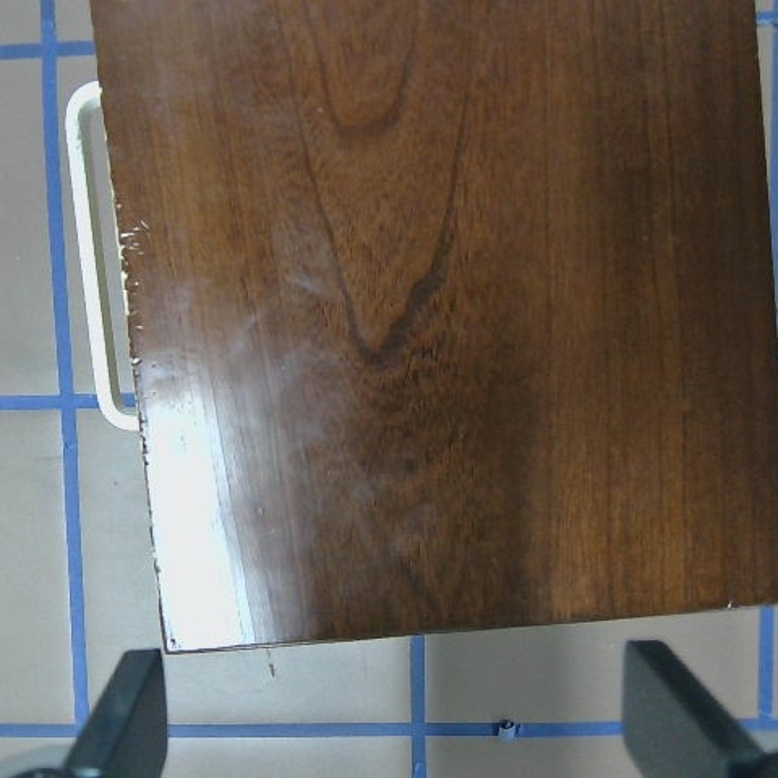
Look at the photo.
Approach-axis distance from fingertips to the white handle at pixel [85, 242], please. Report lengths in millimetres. 246 millimetres
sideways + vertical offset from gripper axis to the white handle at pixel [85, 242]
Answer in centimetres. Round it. 14 centimetres to the left and 11 centimetres up
